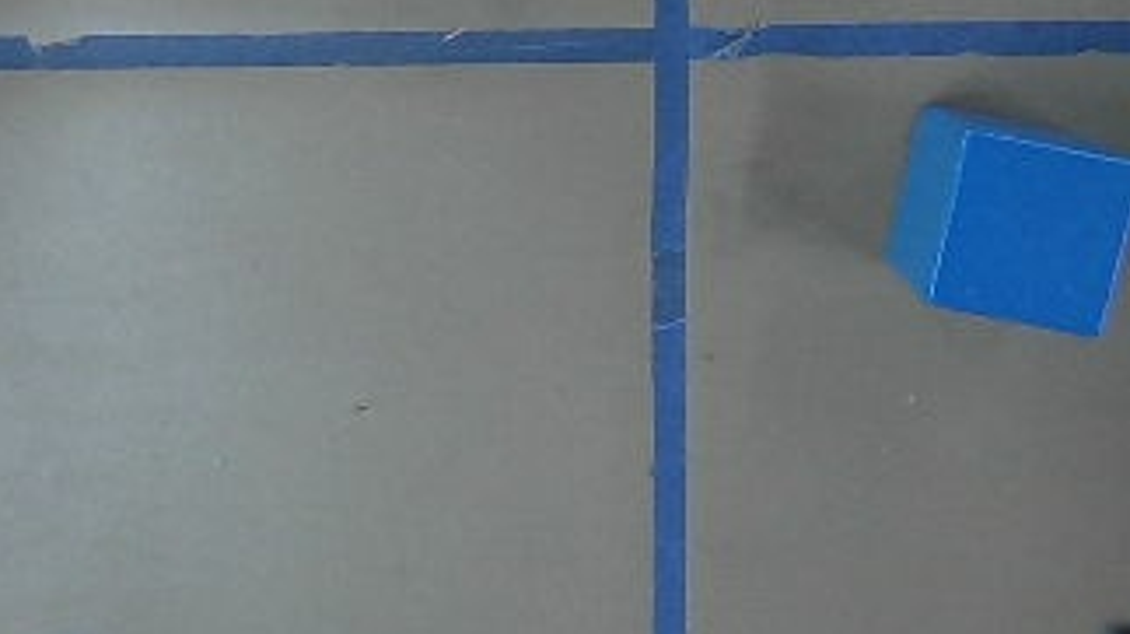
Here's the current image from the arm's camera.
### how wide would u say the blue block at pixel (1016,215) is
61 millimetres

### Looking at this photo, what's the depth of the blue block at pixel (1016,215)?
428 millimetres

